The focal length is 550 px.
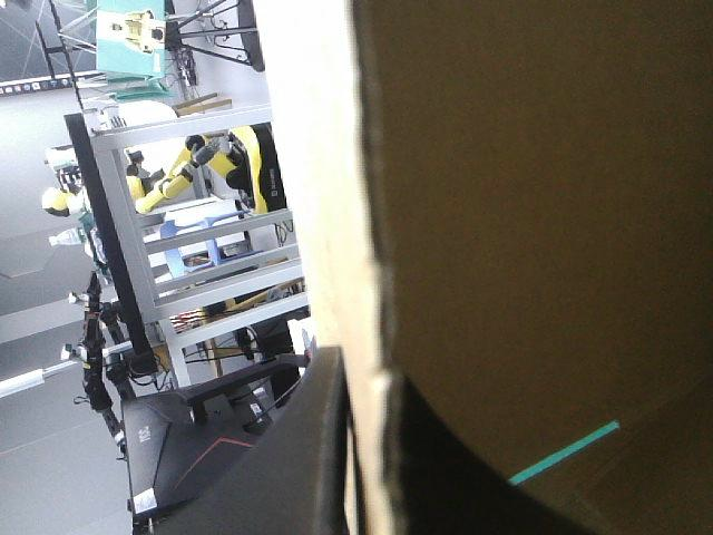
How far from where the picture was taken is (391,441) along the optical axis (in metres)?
0.079

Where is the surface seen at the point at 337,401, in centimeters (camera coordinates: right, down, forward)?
(-0.2, 2.7, 9.2)

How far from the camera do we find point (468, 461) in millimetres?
74

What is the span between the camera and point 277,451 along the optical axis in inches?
3.02

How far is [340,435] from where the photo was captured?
87mm

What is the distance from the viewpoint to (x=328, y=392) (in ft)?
0.305

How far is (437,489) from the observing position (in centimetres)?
6.6

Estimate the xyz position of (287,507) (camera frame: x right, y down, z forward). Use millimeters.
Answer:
(-7, 30, 63)

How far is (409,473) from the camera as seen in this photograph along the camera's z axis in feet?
0.231

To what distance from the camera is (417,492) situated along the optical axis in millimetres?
66

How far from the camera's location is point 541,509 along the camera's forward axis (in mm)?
62

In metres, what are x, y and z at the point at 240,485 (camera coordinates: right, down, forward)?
(-0.014, 0.030, 0.068)
